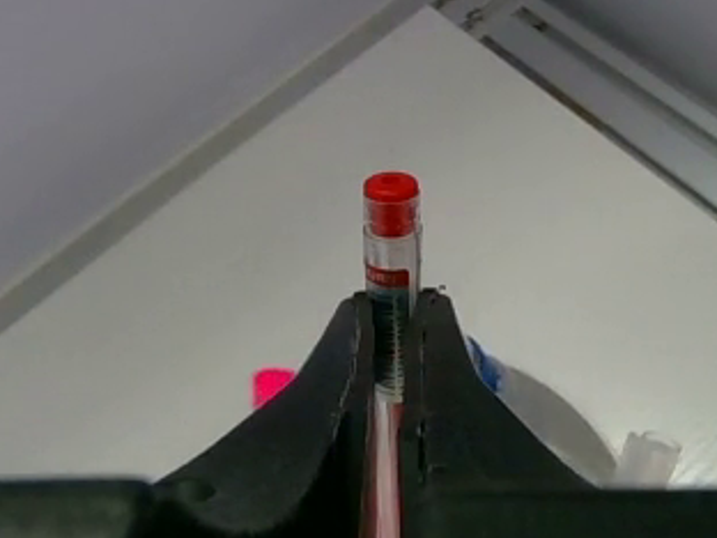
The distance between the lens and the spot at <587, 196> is 43 centimeters.
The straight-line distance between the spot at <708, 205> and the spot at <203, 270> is 26 centimeters.
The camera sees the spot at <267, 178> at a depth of 51 centimeters.
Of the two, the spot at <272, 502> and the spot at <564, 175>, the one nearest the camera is the spot at <272, 502>.
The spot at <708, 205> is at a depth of 42 centimeters.
